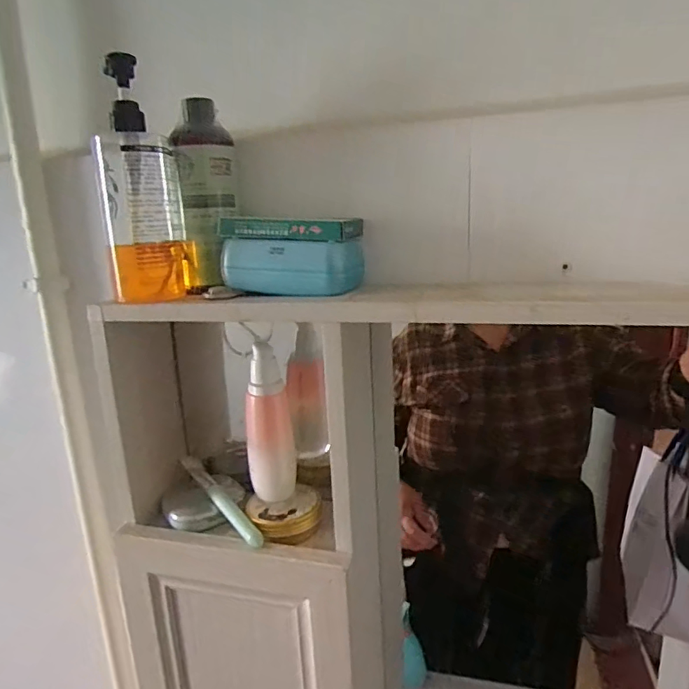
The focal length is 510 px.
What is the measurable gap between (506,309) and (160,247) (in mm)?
280

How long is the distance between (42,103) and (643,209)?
0.59m

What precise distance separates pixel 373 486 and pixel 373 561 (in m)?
0.07

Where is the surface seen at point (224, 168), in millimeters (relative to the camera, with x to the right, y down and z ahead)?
(-105, -154, 445)

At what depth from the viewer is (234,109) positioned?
44.9 centimetres

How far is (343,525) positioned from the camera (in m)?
0.41

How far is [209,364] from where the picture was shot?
58.0cm

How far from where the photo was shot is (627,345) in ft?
2.88

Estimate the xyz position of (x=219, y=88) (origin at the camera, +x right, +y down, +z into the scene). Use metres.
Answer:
(-0.109, -0.223, 0.444)

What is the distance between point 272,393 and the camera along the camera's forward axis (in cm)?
43.2

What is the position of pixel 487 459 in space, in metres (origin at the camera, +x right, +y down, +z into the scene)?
(0.252, 0.203, 0.896)

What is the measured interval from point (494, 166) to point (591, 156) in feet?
0.25

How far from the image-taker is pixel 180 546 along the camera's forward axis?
450mm

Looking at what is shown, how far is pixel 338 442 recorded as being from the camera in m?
0.39

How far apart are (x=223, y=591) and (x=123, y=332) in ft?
0.80

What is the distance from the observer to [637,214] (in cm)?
39.5

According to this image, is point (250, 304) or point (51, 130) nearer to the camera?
point (250, 304)

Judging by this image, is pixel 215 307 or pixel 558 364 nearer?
pixel 215 307

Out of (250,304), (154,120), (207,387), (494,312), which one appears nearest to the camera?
(494,312)

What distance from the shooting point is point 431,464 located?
931mm

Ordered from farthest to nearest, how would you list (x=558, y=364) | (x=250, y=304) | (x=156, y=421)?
(x=558, y=364), (x=156, y=421), (x=250, y=304)

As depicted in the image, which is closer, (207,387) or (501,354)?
(207,387)

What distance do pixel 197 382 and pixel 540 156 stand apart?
404 mm
